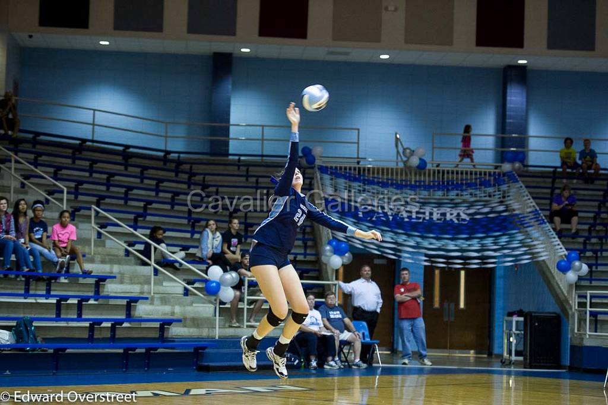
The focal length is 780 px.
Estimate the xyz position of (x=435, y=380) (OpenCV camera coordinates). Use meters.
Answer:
(1.95, 2.64, 11.52)

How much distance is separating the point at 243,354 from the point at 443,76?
57.1ft

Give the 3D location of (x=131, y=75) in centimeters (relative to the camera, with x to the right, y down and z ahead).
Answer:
(-504, -371, 2267)

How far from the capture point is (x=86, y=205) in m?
16.6

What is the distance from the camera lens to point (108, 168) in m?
18.8

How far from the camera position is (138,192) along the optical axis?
711 inches

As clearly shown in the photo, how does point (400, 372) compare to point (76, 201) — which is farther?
point (76, 201)

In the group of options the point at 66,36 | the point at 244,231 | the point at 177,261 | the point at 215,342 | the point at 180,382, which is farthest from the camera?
the point at 66,36

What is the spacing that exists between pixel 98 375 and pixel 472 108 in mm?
15901

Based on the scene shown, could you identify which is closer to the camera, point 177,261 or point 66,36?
point 177,261

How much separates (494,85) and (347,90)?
448cm

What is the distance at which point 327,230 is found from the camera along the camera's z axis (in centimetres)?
1565

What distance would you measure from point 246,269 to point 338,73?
1078 centimetres

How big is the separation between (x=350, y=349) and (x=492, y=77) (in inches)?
468

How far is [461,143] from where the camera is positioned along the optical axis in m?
23.2

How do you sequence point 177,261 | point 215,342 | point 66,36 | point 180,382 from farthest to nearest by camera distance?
point 66,36, point 177,261, point 215,342, point 180,382

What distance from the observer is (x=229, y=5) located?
21516mm

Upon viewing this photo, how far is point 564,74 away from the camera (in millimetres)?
23688

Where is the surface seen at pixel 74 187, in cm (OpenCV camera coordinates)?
(-501, -32, 1692)

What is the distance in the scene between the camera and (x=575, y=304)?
14977 millimetres

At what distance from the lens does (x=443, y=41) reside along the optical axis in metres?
21.8

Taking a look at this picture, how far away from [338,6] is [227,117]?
444cm

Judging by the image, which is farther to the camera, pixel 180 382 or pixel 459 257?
pixel 459 257
